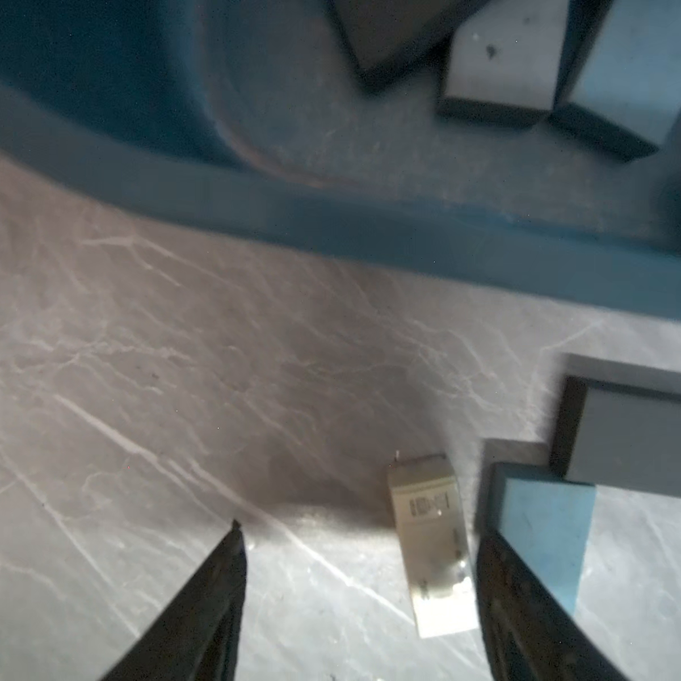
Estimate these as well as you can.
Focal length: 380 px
Query: Could you tell me the width of the pale eraser near x=433, y=542?
Result: 0.7in.
Query: Tell me the distance from the viewpoint to the table near x=67, y=353.
Result: 4.1in.
Query: Please compute the straight-line distance between the pale eraser near x=433, y=542 and the table near x=67, y=353.
Result: 4.3in.
